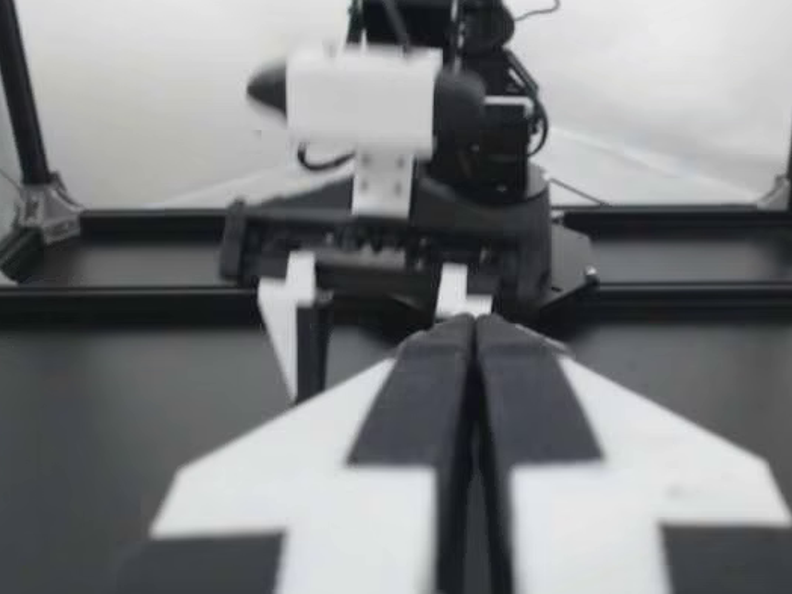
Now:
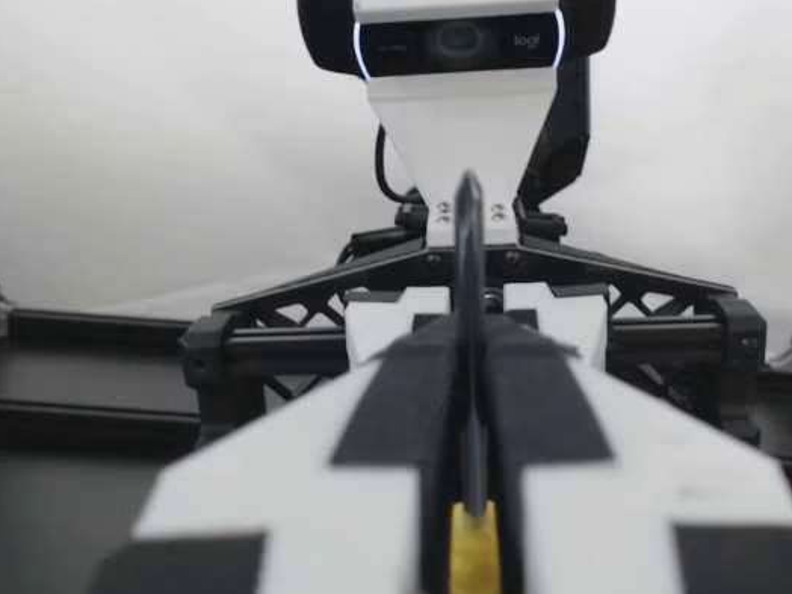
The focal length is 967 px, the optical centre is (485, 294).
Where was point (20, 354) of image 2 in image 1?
[93, 248]
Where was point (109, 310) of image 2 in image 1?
[162, 204]
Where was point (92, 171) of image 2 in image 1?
[133, 79]
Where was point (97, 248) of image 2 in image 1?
[145, 149]
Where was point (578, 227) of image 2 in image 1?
[575, 93]
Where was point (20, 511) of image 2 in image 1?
[122, 374]
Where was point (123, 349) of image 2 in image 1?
[180, 237]
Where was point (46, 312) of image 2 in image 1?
[108, 210]
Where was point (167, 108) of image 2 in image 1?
[192, 15]
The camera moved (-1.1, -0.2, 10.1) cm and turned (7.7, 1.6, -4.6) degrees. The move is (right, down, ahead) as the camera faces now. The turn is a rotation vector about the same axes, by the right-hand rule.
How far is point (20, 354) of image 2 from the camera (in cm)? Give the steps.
Match in image 1: (93, 248)
Lens distortion: small
Corrected for the turn = (93, 248) rotated by (-7.7, -1.6, 4.6) degrees = (61, 345)
Parallax in x = 61 - 20 = 41 px
Pixels from centre = 61 - 485 = -424 px
Depth = (focal length × move right - pixels from centre × move ahead) / parallax = (967 × (-1.1) - (-424) × 10.1) / 41 = (-1063.7 - (-4282.4)) / 41 = 3218.7 / 41 = 78.5 cm
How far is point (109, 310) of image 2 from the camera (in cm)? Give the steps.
Match in image 1: (162, 204)
Lens distortion: small
Corrected for the turn = (162, 204) rotated by (-7.7, -1.6, 4.6) degrees = (137, 307)
Parallax in x = 137 - 109 = 28 px
Pixels from centre = 137 - 485 = -348 px
Depth = (focal length × move right - pixels from centre × move ahead) / parallax = (967 × (-1.1) - (-348) × 10.1) / 28 = (-1063.7 - (-3514.8)) / 28 = 2451.1 / 28 = 87.5 cm
